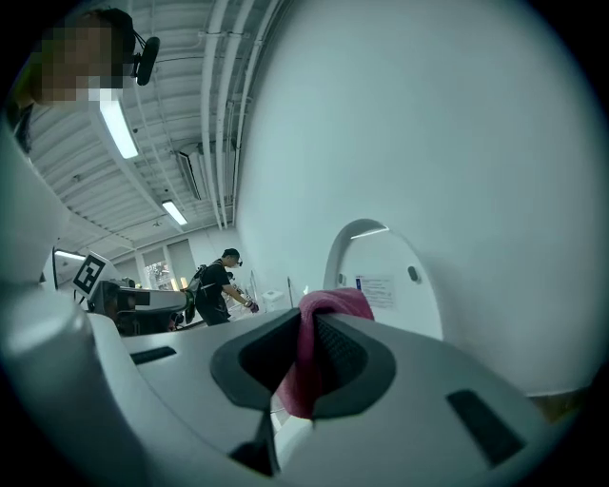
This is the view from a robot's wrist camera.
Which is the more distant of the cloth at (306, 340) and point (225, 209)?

point (225, 209)

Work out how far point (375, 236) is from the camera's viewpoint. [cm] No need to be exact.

40 centimetres

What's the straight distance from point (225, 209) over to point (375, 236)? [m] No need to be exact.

3.41 metres

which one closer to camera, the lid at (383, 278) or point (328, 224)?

the lid at (383, 278)

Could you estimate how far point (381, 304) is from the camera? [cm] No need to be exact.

38 centimetres

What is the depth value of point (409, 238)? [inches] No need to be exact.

14 inches

